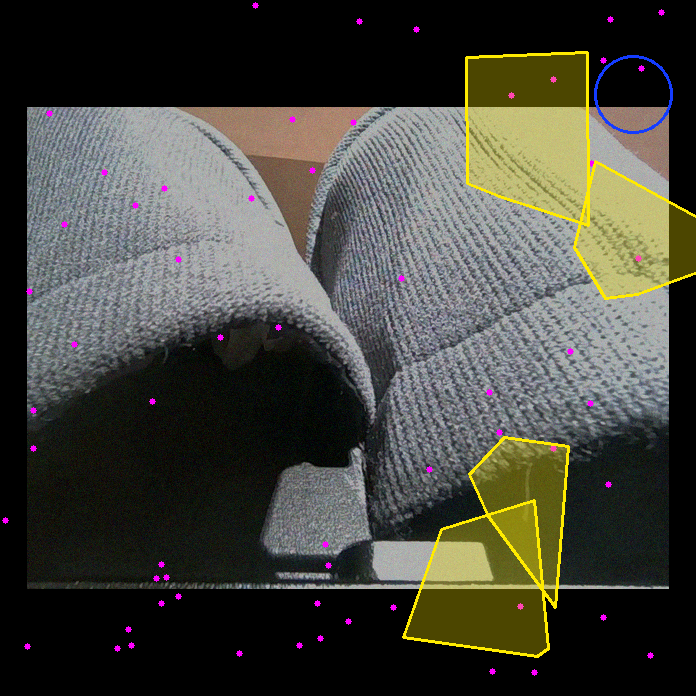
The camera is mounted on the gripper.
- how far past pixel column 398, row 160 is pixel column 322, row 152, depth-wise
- 20.9 inches.
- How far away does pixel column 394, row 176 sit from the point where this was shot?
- 4.4 inches.
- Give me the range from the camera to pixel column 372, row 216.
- 4.4 inches.
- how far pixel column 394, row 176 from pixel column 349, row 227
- 0.7 inches.
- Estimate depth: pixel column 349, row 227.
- 4.6 inches.
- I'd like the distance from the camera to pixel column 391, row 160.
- 4.5 inches.
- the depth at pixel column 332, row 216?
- 4.9 inches.
